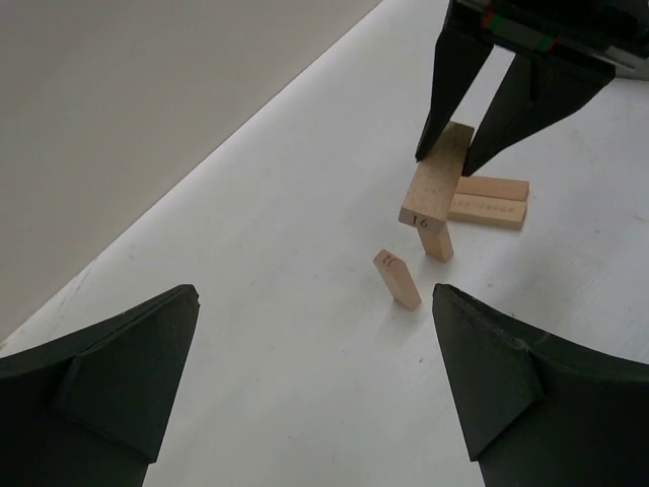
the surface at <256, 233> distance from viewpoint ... 508 millimetres
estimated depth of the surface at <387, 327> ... 374 millimetres
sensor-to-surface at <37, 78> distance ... 459 millimetres
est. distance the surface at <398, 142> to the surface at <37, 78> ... 435 millimetres
